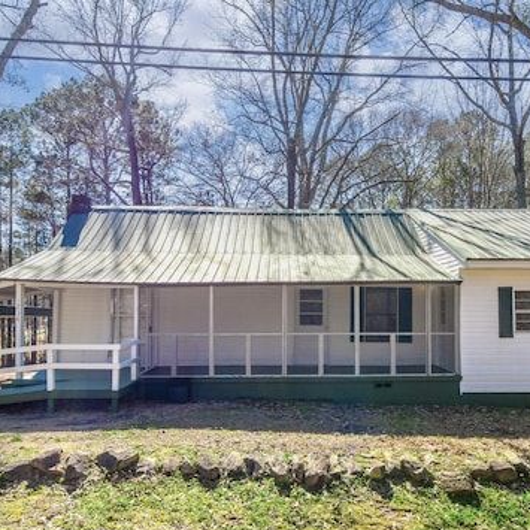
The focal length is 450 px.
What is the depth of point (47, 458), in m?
5.102
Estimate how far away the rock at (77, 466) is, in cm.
503.5
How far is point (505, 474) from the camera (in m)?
5.180
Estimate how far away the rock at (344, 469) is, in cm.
520.7
